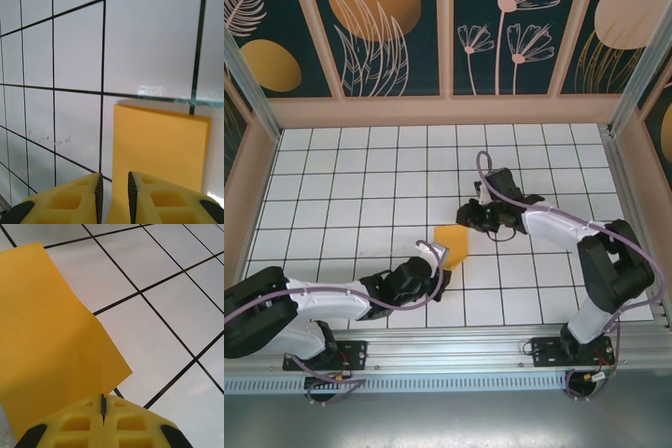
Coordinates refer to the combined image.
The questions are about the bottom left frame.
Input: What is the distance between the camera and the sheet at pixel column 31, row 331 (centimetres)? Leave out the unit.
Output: 15.8
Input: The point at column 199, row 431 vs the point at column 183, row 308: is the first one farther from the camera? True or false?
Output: false
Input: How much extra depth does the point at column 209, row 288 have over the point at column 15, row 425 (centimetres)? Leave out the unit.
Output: 15.8
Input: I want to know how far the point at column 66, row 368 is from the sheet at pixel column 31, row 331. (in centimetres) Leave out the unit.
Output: 4.5
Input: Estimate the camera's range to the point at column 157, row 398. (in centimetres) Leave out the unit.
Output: 17.2
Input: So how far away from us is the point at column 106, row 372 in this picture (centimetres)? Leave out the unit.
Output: 16.6
